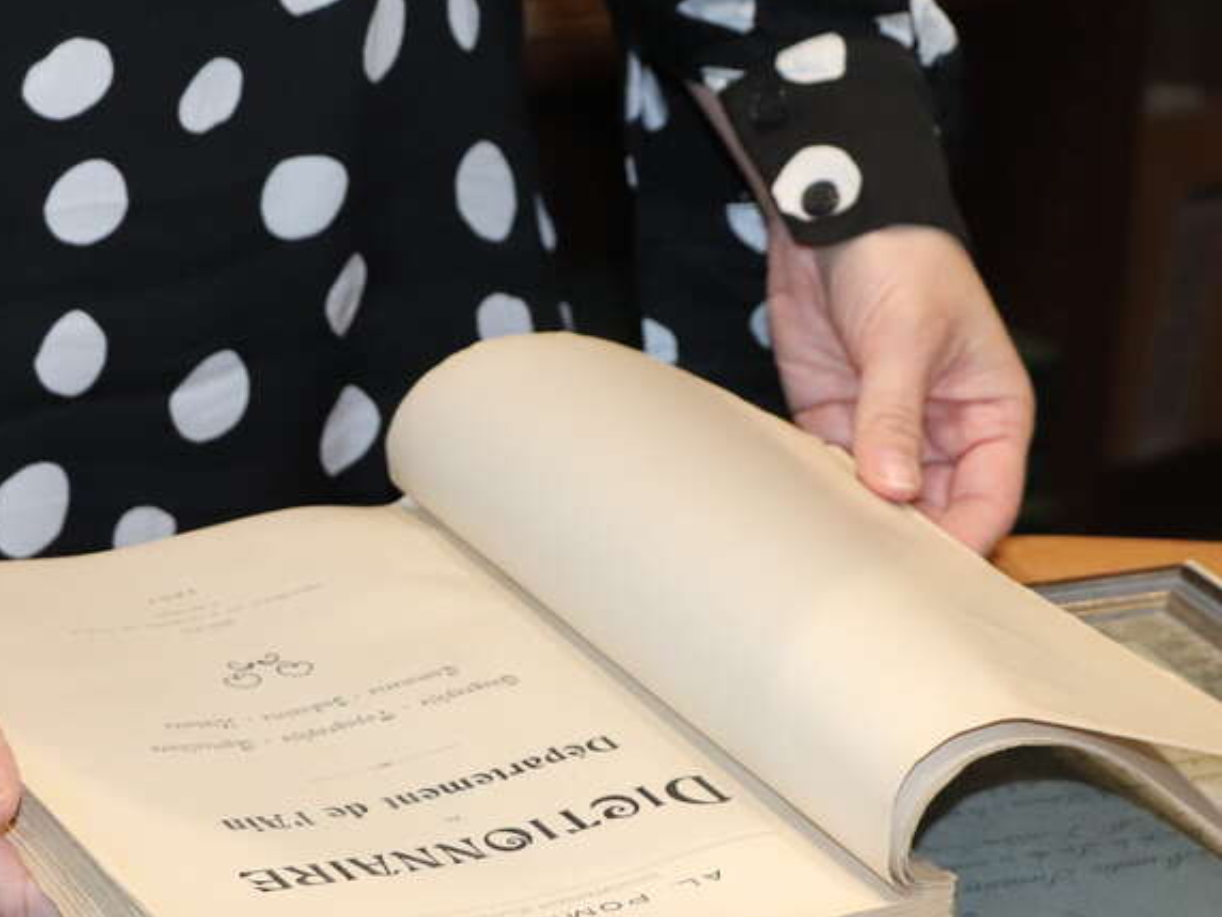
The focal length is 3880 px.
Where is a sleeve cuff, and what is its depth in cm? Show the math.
Position in the image: (844, 140)
Opposite edges: (746, 73), (968, 238)
Size in pixels = sqrt((968 - 746)^2 + (238 - 73)^2) = 277 px
Real size: about 8.3 cm
Depth = focal length * real size / size in pixels = 3880 * 8.3 / 277 = 116.3 cm
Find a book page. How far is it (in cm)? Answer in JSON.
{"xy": [374, 770], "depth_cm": 88.3}
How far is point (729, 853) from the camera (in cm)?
85.9
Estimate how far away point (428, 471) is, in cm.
104.0
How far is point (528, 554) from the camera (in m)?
0.983
